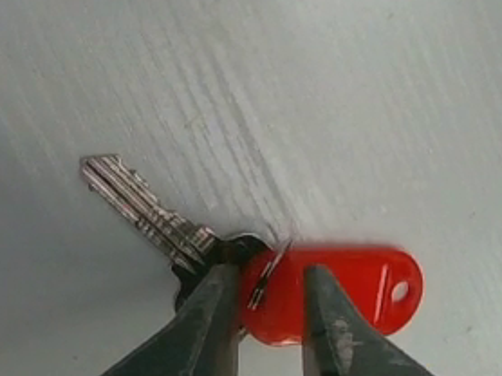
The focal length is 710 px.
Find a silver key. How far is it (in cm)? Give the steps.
Location: (185, 243)
Edge pixels: (81, 160), (206, 259)
Apparent size = sqrt((206 - 81)^2 + (259 - 160)^2) = 159 px
Actual size: about 3.3 cm
Depth = focal length * actual size / apparent size = 710 * 3.3 / 159 = 14.7 cm
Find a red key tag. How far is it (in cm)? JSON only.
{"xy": [381, 279], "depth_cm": 16.6}
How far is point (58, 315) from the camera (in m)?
0.139
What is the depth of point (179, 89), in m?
0.141
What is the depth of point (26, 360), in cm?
13.8
